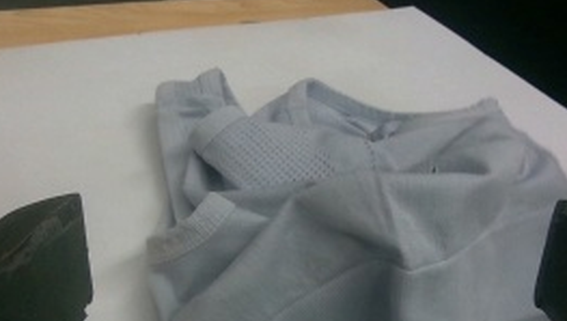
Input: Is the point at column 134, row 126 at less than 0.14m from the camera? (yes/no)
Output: No
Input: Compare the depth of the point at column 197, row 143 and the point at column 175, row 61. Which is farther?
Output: point at column 175, row 61
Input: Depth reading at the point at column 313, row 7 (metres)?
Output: 0.625
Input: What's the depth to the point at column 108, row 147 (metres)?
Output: 0.314
